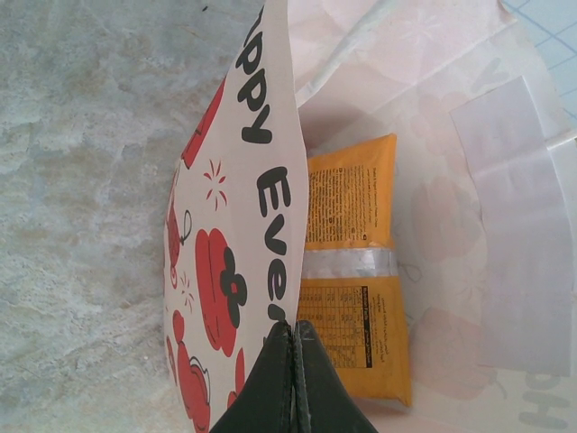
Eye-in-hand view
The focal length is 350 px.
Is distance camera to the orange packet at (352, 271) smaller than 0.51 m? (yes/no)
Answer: Yes
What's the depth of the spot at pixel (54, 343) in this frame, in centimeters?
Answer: Around 27.7 cm
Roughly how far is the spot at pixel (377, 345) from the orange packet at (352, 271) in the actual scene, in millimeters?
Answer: Around 44 mm
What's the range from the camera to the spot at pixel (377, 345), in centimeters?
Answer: Around 20.1 cm
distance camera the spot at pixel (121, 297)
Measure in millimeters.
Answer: Around 304 mm
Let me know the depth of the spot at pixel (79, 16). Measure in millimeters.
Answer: Around 334 mm
